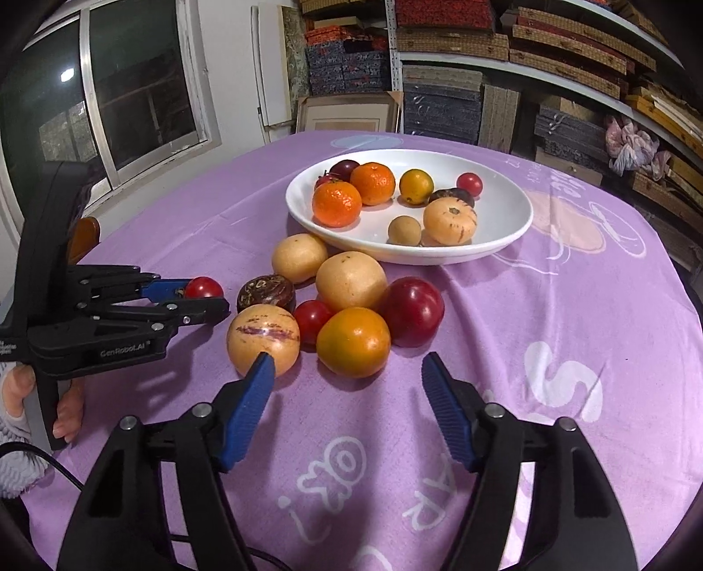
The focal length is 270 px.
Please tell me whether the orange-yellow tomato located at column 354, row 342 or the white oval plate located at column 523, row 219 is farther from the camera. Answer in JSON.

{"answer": "white oval plate"}

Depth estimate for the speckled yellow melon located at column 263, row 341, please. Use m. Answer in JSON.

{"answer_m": 0.128}

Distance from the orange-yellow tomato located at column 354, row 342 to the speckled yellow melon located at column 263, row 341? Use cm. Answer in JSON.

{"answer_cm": 4.5}

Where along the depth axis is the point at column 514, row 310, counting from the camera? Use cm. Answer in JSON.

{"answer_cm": 17.4}

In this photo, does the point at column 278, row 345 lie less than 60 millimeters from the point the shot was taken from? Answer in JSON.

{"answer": false}

